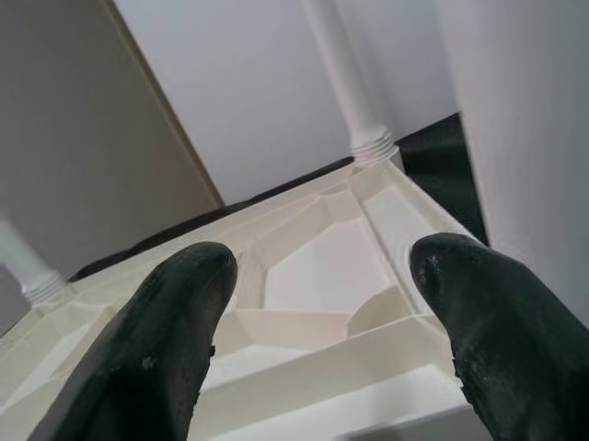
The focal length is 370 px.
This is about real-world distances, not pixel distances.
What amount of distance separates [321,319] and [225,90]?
0.46 m

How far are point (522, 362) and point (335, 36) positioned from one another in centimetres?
44.1

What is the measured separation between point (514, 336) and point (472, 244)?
1.08 inches

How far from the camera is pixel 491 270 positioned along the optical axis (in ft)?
0.24

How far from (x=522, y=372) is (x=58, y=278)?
0.61 meters

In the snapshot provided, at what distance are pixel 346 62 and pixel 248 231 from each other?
234 mm

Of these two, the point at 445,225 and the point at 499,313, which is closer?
the point at 499,313

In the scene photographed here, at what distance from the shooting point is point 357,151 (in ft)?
1.51

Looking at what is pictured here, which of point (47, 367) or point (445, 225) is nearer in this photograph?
point (445, 225)

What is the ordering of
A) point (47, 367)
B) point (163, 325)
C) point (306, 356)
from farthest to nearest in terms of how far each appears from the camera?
point (47, 367) → point (306, 356) → point (163, 325)

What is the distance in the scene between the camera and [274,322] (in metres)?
0.23

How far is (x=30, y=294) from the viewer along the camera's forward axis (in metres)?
0.52

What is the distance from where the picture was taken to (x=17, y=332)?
0.45 metres

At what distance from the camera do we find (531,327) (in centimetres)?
6.2

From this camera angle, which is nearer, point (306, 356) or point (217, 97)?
point (306, 356)

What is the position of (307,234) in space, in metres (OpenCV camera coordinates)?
(0.013, 0.018, 0.359)

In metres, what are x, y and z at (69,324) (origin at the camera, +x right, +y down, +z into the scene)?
(-0.258, 0.124, 0.423)

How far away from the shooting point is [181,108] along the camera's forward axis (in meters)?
0.61

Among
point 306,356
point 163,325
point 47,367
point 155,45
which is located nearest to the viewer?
point 163,325

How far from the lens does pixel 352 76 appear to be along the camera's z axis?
448 mm

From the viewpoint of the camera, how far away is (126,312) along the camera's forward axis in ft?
0.22

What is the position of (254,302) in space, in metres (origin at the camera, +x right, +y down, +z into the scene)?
(-0.032, 0.068, 0.292)

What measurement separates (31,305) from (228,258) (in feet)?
1.82
